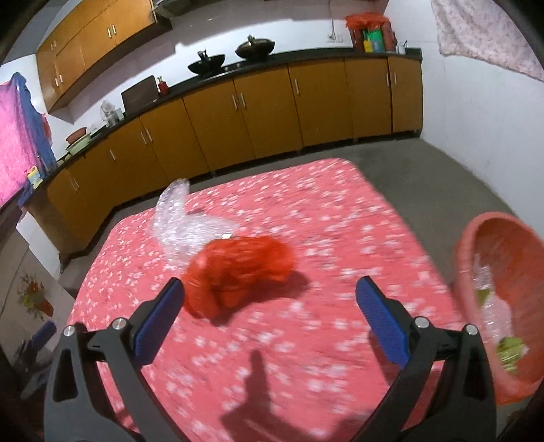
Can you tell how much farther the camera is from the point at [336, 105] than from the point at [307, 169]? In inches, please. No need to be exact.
Around 37 in.

